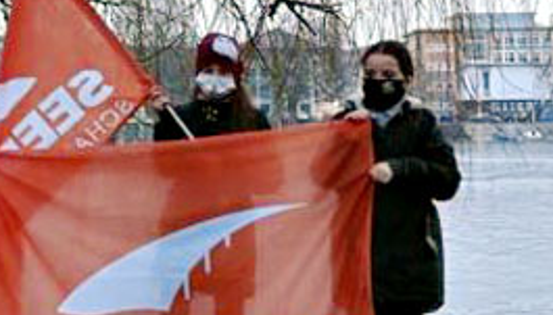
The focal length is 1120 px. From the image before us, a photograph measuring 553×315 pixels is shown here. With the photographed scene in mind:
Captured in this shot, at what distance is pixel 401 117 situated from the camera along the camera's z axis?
3.99 m

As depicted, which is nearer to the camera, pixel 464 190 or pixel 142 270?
pixel 142 270

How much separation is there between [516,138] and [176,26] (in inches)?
63.9

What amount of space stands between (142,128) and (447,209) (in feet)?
73.0

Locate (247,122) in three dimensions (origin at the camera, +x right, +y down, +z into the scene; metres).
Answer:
(-0.11, -0.13, 4.19)

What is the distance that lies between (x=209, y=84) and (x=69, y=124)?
53 centimetres

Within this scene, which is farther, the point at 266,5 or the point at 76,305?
the point at 266,5

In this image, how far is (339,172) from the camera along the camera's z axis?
3625 mm

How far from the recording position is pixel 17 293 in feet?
11.7

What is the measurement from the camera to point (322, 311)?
358 cm

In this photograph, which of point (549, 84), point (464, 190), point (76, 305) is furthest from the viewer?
point (464, 190)

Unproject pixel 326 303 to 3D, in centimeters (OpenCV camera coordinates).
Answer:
(16, 47, 358)

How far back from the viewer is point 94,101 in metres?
4.07

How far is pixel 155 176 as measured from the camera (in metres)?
3.64

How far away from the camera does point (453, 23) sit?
14.2ft

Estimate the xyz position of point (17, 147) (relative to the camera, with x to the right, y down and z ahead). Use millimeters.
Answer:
(-932, -38, 3990)

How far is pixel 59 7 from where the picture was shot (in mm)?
4035

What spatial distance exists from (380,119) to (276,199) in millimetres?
570

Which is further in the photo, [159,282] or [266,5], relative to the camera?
[266,5]

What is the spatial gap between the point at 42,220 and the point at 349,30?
60.7 inches

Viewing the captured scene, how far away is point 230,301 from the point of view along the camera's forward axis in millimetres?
3598

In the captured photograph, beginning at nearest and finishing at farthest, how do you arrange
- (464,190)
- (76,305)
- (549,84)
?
(76,305)
(549,84)
(464,190)

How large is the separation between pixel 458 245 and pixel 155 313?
51.1 feet
